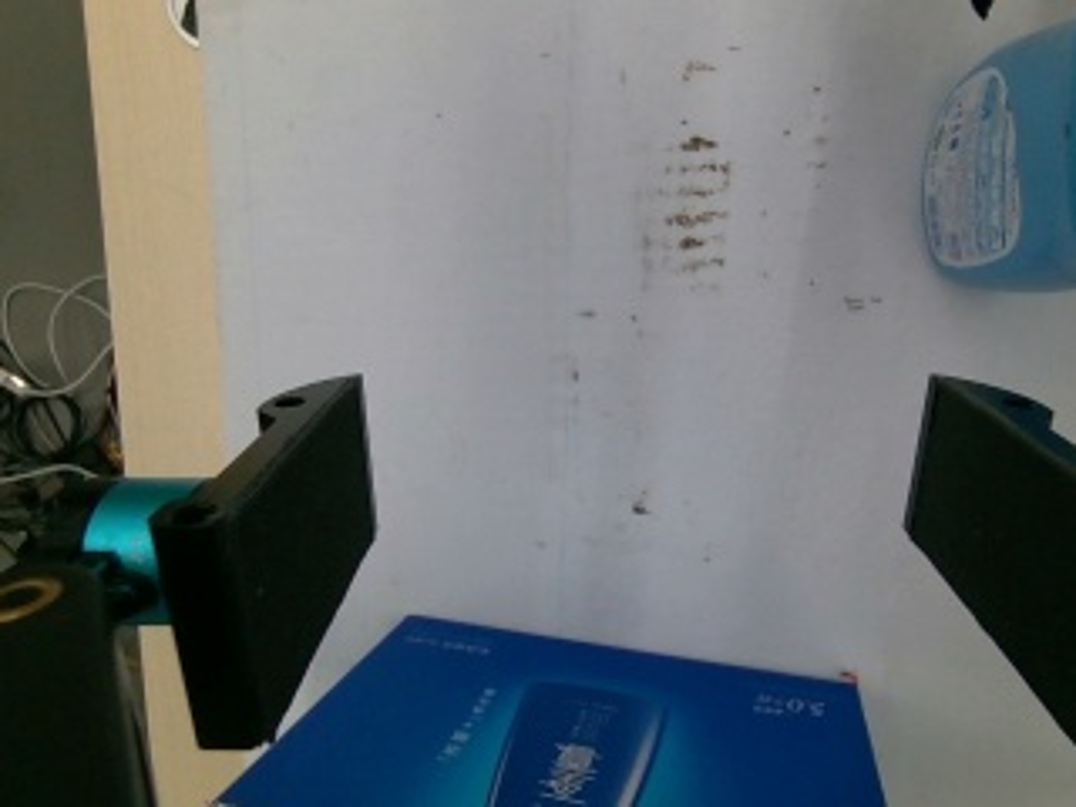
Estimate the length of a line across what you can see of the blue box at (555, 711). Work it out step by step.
True size ≈ 25.3 cm
Edge pixels: (311, 711), (859, 711)
Size in the image = 859 − 311 = 548 px
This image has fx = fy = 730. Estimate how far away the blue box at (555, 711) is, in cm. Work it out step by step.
Distance = focal length × true size ÷ size in the image = 730 × 25.3 ÷ 548 = 33.7 cm
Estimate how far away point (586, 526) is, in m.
0.385
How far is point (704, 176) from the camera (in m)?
0.341
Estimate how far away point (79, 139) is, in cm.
119.7
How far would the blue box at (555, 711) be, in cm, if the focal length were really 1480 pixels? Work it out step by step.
Distance = focal length × true size ÷ size in the image = 1480 × 25.3 ÷ 548 = 68.3 cm
